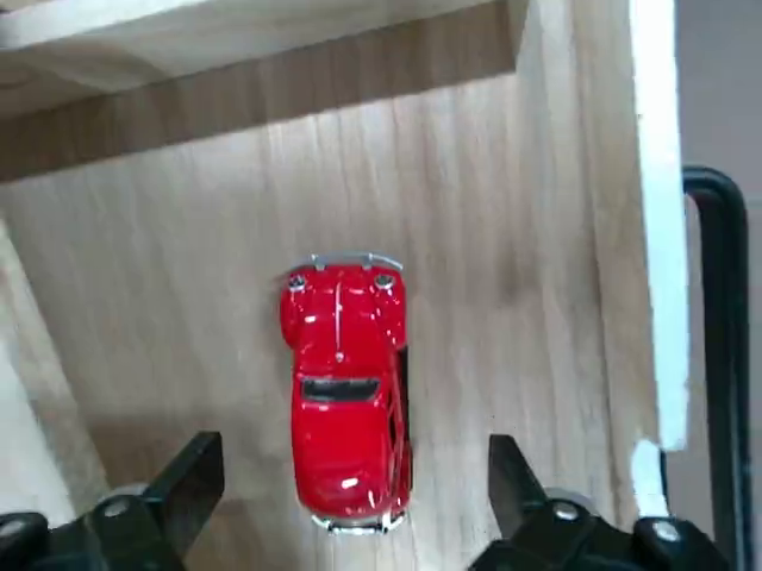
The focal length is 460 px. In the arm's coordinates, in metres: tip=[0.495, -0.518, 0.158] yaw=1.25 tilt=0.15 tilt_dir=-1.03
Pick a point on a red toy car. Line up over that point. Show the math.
Red toy car: pixel (344, 400)
Where the gripper would land: (358, 441)
Offset right in the picture ≈ -0.003 m
Offset up in the picture ≈ 0.019 m
Picture right, in the arm's axes = (cos(yaw), sin(yaw)) = (cos(1.25), sin(1.25)) = (0.315, 0.949)
Picture up, in the arm's axes = (-sin(yaw), cos(yaw)) = (-0.949, 0.315)
Move = offset right × picture right + offset up × picture up = -0.003 × (0.315, 0.949) + 0.019 × (-0.949, 0.315) = (-0.019, 0.003) m
New position = tip + move = (0.495, -0.518) + (-0.019, 0.003) = (0.476, -0.515) m
Distance to move = √((-0.019)² + 0.003²) = 0.019 m
Lined up before moving (within 0.02 m)? 0.019 < 0.02, so yes
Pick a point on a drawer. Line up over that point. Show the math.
Drawer: pixel (476, 237)
Where the gripper would land: (358, 441)
Offset right in the picture ≈ 0.039 m
Offset up in the picture ≈ 0.066 m
Picture right, in the arm's axes = (cos(yaw), sin(yaw)) = (cos(1.25), sin(1.25)) = (0.315, 0.949)
Picture up, in the arm's axes = (-sin(yaw), cos(yaw)) = (-0.949, 0.315)
Move = offset right × picture right + offset up × picture up = 0.039 × (0.315, 0.949) + 0.066 × (-0.949, 0.315) = (-0.050, 0.058) m
New position = tip + move = (0.495, -0.518) + (-0.050, 0.058) = (0.445, -0.460) m
Distance to move = √((-0.050)² + 0.058²) = 0.077 m
Lined up before moving (within 0.02 m)? 0.077 ≥ 0.02, so no
